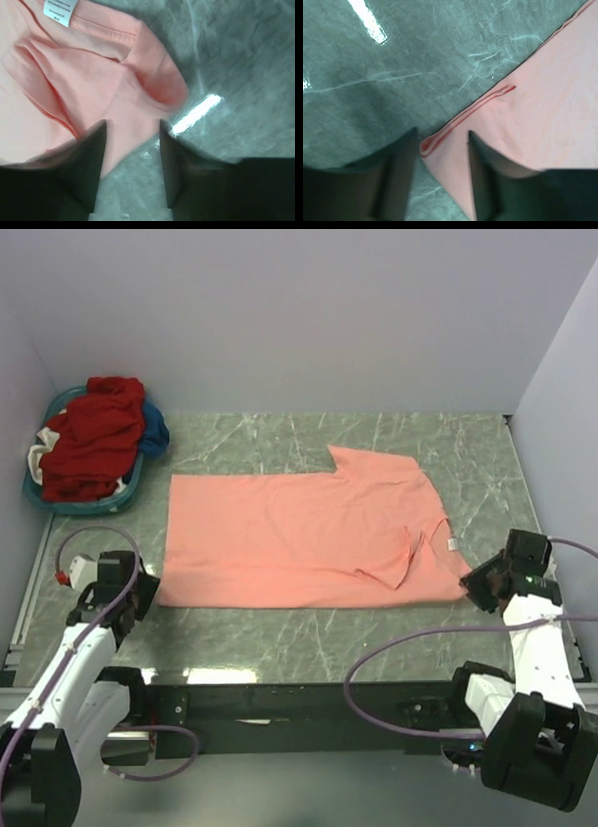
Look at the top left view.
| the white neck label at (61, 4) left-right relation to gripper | left |
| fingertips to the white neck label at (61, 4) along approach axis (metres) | 0.101 |
